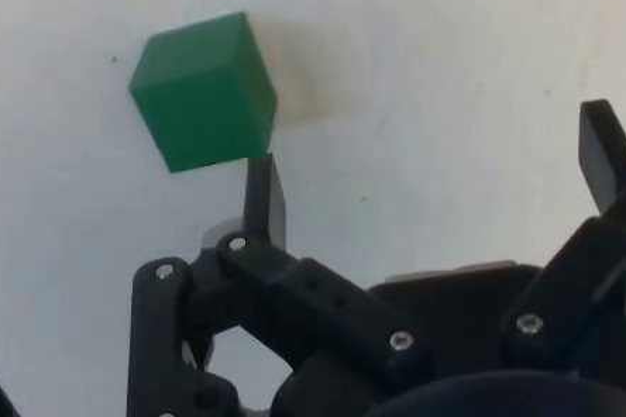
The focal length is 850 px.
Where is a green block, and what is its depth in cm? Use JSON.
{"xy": [200, 85], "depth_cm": 37.4}
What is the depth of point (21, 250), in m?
0.516
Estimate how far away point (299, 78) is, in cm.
42.5
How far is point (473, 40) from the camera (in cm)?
40.6
